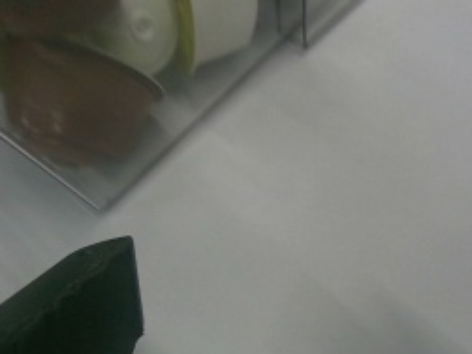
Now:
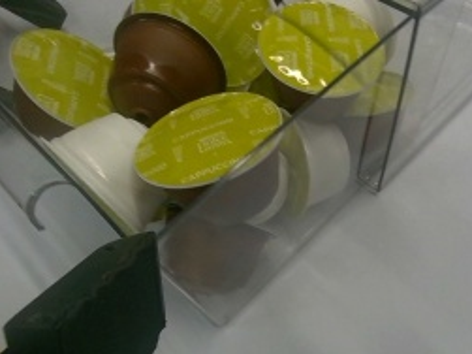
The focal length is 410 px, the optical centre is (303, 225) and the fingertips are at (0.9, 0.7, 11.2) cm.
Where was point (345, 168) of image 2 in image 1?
[247, 8]
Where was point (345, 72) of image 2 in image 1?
out of view
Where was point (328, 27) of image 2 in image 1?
out of view
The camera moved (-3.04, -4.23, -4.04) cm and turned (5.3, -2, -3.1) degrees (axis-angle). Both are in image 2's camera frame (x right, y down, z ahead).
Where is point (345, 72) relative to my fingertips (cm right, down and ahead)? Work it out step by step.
In image 1: out of view, so can't triangulate
Depth ≈ 13.5 cm
Right of the camera = (x - centre x) · depth / focal length = (345 - 303) · 13.5 / 410 = 1.4 cm
Down from the camera = (y - centre y) · depth / focal length = (72 - 225) · 13.5 / 410 = -5.0 cm
From the fingertips = (right, down, depth) - fingertips = (1.4, -5.0, 13.5) - (0.9, 0.7, 11.2) = (0.5, -5.7, 2.3) cm
Is that point where the fingertips would close? no
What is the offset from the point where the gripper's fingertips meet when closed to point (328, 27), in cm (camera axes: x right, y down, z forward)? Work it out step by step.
In image 1: out of view, so can't triangulate
Depth ≈ 17.5 cm
Right of the camera = (x - centre x) · depth / focal length = (328 - 303) · 17.5 / 410 = 1.1 cm
Down from the camera = (y - centre y) · depth / focal length = (27 - 225) · 17.5 / 410 = -8.5 cm
From the fingertips = (right, down, depth) - fingertips = (1.1, -8.5, 17.5) - (0.9, 0.7, 11.2) = (0.2, -9.2, 6.3) cm
Is that point where the fingertips would close? no
